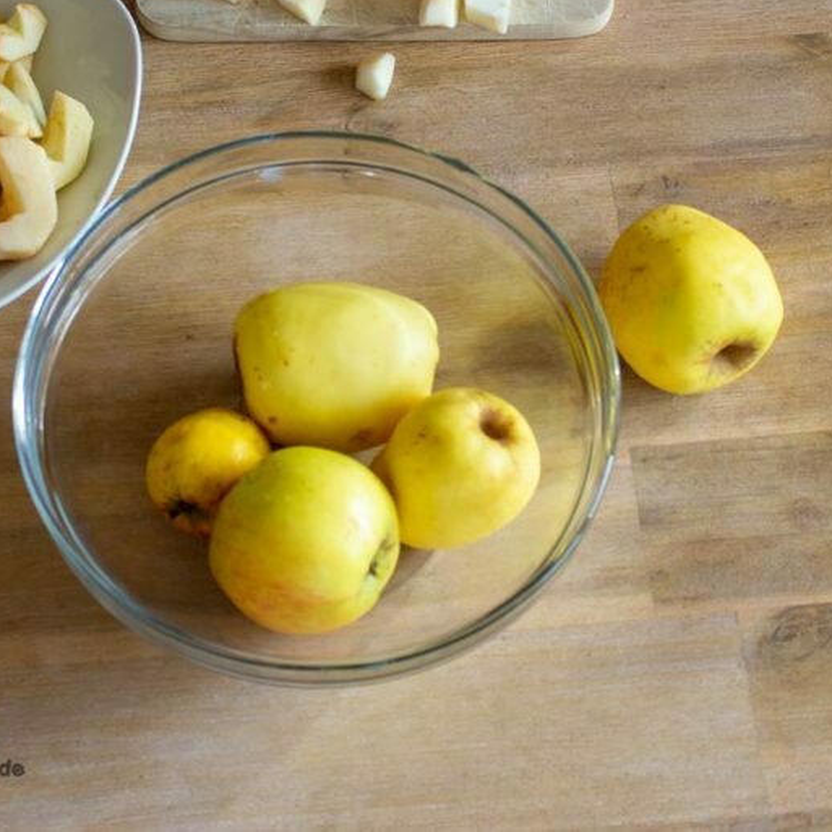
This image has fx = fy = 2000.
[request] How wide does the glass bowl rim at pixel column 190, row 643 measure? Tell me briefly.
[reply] Best guess: 25 cm.
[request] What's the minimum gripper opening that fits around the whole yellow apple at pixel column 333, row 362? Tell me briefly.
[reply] Somewhere near 8 cm.
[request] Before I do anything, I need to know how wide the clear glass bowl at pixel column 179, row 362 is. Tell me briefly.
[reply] Looks like 26 cm.
